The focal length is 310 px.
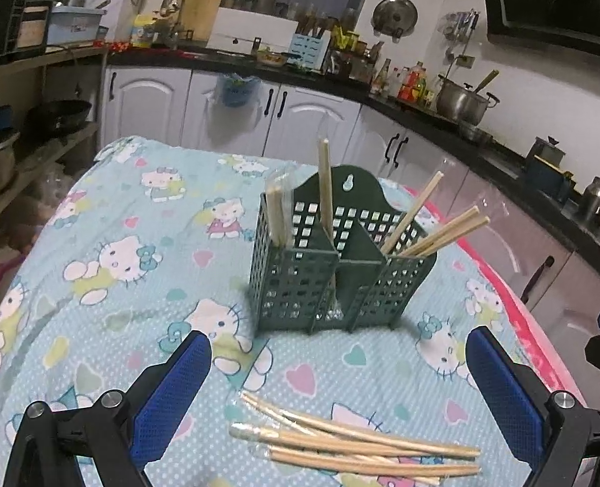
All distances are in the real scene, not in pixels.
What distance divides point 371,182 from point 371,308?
0.14 meters

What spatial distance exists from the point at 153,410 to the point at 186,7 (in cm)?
199.2

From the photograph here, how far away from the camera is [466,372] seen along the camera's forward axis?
31.4cm

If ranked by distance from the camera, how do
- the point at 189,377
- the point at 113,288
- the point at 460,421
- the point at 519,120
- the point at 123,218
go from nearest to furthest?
the point at 189,377, the point at 460,421, the point at 113,288, the point at 123,218, the point at 519,120

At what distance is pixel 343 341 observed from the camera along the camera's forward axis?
1.066 feet

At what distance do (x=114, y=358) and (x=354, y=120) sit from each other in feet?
4.83

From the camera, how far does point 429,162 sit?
36.54 inches

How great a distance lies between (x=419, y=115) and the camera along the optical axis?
42.72 inches

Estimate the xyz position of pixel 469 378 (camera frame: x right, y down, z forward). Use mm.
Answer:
(198, 162, 307)

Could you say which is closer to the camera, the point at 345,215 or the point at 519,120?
the point at 345,215

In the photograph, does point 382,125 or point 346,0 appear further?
point 346,0

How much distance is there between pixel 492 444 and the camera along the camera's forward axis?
22.9 centimetres

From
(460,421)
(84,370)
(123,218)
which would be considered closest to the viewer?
(84,370)

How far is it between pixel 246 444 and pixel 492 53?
73.92 inches

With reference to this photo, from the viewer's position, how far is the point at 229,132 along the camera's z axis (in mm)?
1387

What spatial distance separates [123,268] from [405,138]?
1.04 m

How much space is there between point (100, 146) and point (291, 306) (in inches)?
57.30

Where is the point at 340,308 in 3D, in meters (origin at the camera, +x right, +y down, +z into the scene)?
(0.043, 0.070, 0.331)

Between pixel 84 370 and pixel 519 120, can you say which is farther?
pixel 519 120

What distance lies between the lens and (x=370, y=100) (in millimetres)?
1316

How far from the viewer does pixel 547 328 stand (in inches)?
19.06

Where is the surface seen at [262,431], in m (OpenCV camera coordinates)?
(-0.033, 0.147, 0.213)

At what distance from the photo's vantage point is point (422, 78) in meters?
1.52
